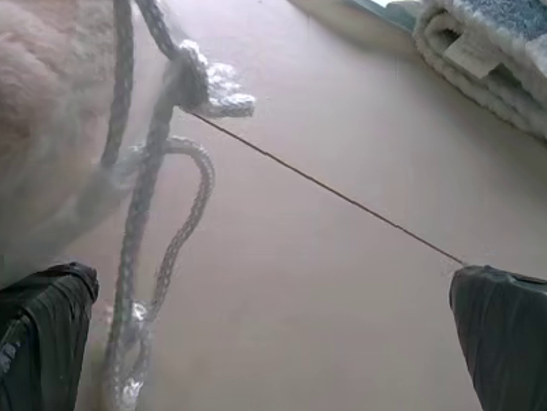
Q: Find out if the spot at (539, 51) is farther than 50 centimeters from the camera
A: no
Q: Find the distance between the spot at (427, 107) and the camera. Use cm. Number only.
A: 26.7
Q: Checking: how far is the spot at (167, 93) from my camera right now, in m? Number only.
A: 0.089
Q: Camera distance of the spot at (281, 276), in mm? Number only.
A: 161
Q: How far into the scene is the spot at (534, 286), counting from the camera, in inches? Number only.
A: 3.3
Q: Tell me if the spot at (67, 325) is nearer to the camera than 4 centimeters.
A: no
